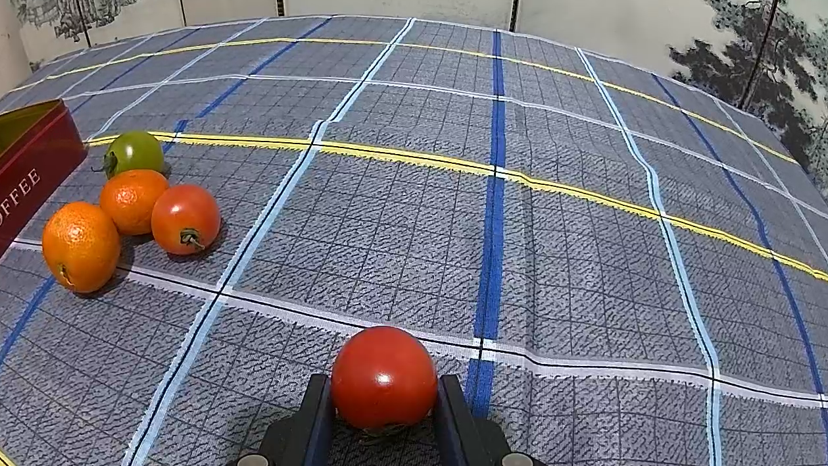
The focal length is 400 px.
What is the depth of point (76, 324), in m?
0.143
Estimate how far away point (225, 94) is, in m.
0.281
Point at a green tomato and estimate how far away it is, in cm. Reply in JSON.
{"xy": [134, 148], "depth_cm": 18.1}
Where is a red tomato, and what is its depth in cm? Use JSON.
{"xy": [383, 377], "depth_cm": 10.3}
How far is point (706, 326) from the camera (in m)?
0.141
